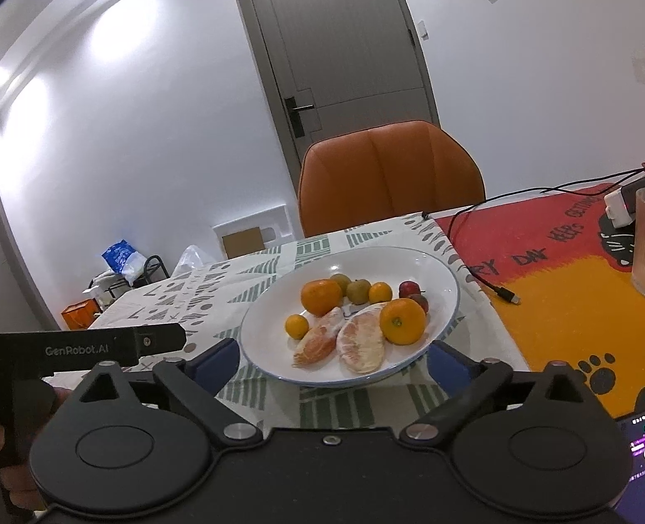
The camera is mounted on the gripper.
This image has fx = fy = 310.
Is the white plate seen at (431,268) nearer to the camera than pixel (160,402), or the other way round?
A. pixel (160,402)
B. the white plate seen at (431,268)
A
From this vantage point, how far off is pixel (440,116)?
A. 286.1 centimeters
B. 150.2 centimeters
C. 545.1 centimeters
B
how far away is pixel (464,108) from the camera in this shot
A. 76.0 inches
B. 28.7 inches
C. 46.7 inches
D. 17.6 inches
C
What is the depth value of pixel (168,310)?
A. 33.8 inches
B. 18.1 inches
B
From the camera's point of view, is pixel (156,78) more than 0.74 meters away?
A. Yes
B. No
A
